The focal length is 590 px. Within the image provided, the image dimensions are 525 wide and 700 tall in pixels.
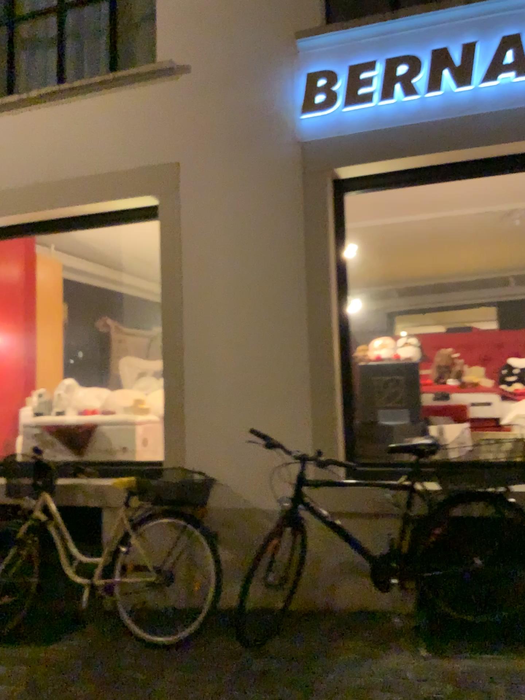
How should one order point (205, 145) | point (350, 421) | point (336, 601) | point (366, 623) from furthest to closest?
point (205, 145)
point (350, 421)
point (336, 601)
point (366, 623)

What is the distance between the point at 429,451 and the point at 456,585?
739 mm

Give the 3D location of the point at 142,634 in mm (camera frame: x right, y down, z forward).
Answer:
(-649, 1589, 3195)

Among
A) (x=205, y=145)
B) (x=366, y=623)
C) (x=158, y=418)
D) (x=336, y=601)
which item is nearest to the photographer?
(x=366, y=623)

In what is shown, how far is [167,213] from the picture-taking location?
396 centimetres

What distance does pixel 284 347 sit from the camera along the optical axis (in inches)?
143

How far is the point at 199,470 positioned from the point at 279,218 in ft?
5.51

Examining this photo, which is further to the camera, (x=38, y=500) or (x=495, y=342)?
(x=38, y=500)

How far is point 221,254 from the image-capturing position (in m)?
3.81

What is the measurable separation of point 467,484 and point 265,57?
115 inches

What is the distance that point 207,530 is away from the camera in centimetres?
348

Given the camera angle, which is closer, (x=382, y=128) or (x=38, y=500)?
(x=382, y=128)

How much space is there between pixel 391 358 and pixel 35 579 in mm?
2831

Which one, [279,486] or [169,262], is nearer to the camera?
[279,486]

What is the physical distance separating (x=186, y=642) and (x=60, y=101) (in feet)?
12.2

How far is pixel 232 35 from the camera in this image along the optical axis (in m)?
3.93

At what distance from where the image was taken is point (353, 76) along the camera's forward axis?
361cm

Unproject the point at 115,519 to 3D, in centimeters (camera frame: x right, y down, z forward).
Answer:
(-96, 116, 385)

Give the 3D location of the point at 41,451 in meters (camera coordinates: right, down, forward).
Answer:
(-1.64, 0.81, 4.36)

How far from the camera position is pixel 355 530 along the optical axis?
336cm

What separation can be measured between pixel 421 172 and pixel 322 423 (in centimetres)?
160

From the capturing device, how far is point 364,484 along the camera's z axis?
313 cm

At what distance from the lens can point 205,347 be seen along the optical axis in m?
3.79
